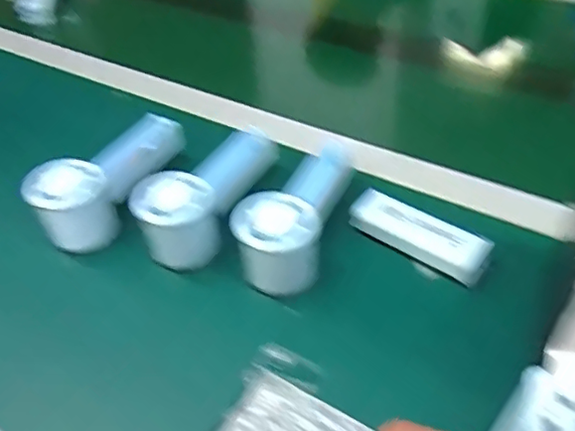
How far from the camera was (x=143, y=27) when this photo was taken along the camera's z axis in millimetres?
1628

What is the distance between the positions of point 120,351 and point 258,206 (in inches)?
9.60

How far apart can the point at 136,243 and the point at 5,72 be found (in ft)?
1.07

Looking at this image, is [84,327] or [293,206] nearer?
[293,206]

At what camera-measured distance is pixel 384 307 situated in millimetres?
592

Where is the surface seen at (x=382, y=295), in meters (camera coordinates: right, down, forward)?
(0.098, 0.082, 0.594)

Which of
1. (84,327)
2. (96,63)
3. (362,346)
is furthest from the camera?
(96,63)

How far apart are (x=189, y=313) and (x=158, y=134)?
181mm

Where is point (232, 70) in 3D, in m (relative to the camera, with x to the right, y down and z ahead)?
(-0.191, -0.510, 2.039)

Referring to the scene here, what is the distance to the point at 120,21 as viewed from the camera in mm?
1553

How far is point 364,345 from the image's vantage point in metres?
0.61

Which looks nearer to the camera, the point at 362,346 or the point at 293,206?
the point at 293,206

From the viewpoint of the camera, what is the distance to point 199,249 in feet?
1.54

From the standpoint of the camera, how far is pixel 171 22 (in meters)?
1.66

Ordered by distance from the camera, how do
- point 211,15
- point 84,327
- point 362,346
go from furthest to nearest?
point 211,15, point 362,346, point 84,327

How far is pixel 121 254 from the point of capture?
526 millimetres

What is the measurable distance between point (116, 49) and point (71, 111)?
3.325ft

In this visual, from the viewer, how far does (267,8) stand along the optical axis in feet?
6.66

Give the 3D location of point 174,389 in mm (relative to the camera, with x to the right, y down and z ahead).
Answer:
(-118, 182, 610)

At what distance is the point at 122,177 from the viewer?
1.722 feet

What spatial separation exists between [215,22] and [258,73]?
351mm

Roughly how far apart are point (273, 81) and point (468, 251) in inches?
71.23

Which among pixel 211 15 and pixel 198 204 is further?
pixel 211 15
